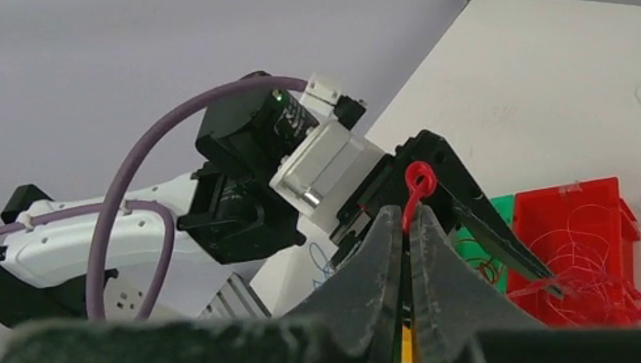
what's the gap in depth from pixel (77, 279) to pixel (197, 32)
(in centimetres) 39.0 centimeters
At what distance from the camera does pixel (597, 91) appear? (in centimetres) 72.5 centimeters
what depth is pixel (586, 156) at
(in centimetres) 68.2 centimeters
I'd like to know which is nearer the camera: pixel (210, 171) or pixel (195, 25). pixel (210, 171)
